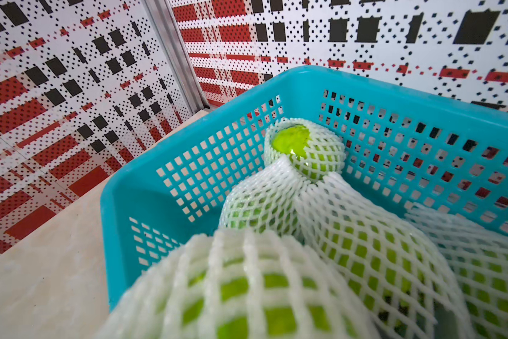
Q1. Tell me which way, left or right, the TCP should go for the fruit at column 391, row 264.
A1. From the hand's current position, the fruit at column 391, row 264 is to the right.

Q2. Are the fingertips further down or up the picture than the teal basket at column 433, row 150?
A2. The fingertips are further down in the picture.

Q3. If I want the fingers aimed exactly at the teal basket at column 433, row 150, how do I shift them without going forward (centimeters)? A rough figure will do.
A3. You point straight at the teal basket at column 433, row 150 after moving 16 cm to the right and 3 cm up.

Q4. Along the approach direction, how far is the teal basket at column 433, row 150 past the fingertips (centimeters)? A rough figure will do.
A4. The axial distance from the jaws to the teal basket at column 433, row 150 is 9 cm.

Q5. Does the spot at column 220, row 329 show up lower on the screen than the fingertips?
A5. Yes.

